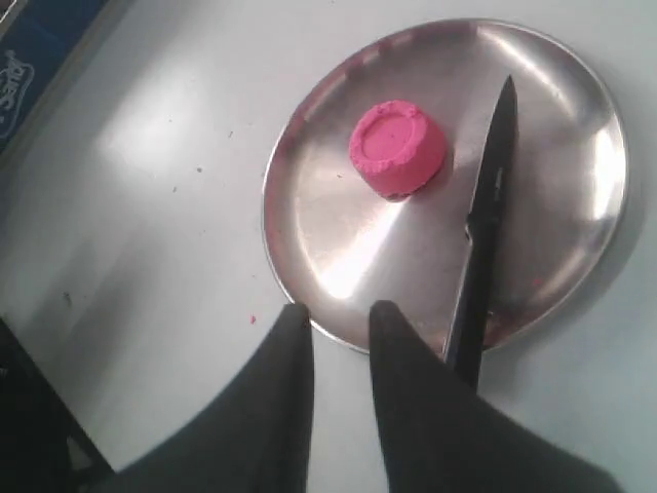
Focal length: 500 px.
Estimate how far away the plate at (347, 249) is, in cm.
36.2
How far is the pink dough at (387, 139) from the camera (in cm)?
37.0
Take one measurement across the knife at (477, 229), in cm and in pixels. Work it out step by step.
True size ≈ 2.2 cm
Edges: (465, 228), (498, 233)
Size in the image = sqrt((498 - 465)^2 + (233 - 228)^2) = 33 px
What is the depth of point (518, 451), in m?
0.065
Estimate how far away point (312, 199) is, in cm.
41.0
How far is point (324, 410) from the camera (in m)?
0.345
